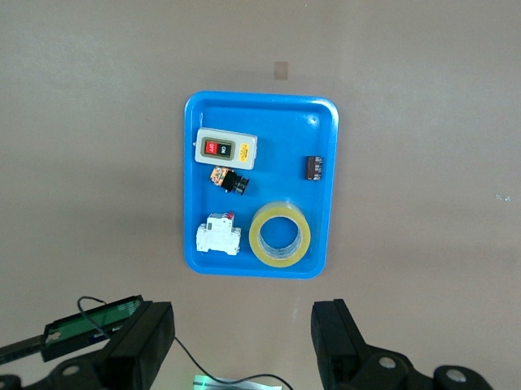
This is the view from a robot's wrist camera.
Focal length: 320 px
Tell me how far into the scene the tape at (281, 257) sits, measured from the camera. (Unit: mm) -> Depth: 575mm.
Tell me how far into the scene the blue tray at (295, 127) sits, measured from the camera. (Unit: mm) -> Depth: 563mm.
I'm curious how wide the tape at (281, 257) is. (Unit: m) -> I'd put it at 0.107m.
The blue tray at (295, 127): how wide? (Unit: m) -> Around 0.263m, I'd say.
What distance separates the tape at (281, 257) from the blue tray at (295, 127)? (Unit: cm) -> Looks like 23.6cm.
